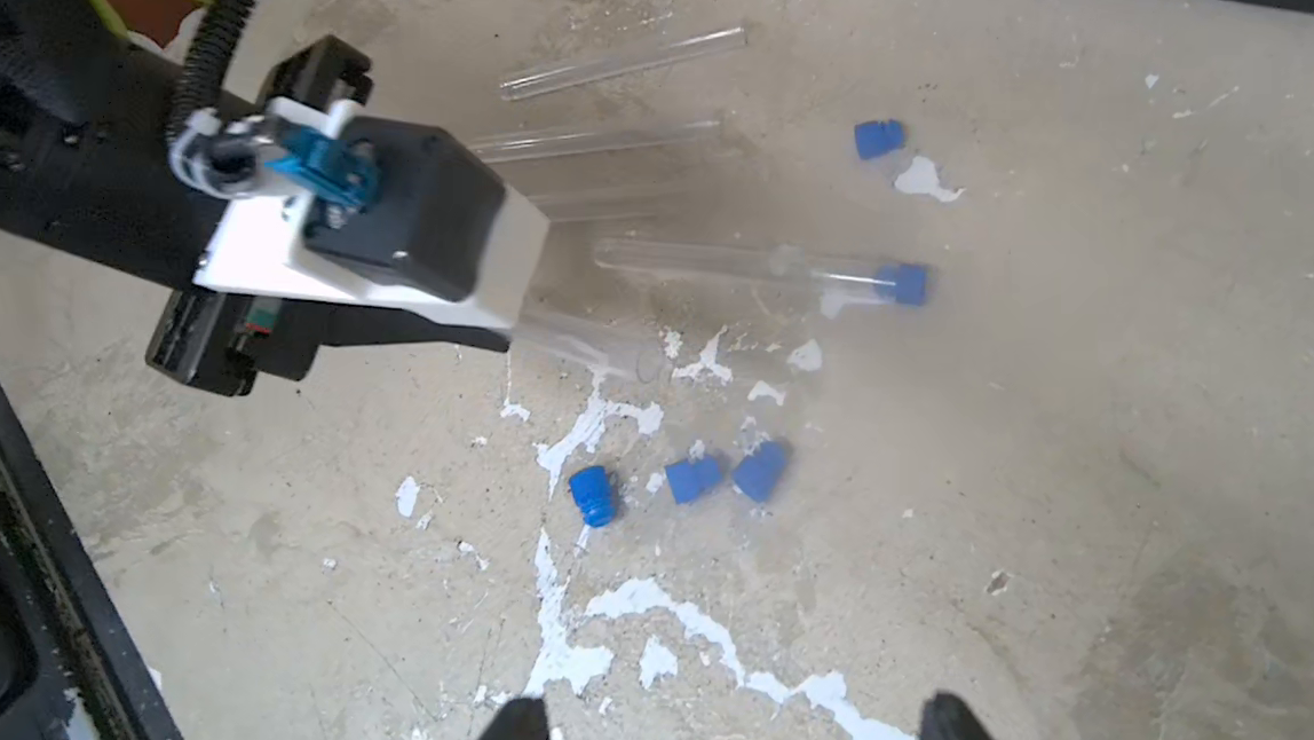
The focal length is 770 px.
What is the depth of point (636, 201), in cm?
39.8
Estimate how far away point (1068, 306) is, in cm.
31.3
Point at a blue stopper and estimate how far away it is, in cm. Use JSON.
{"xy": [758, 469], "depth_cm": 30.4}
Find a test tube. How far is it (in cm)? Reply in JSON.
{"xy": [552, 78], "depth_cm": 45.9}
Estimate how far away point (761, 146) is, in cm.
39.4
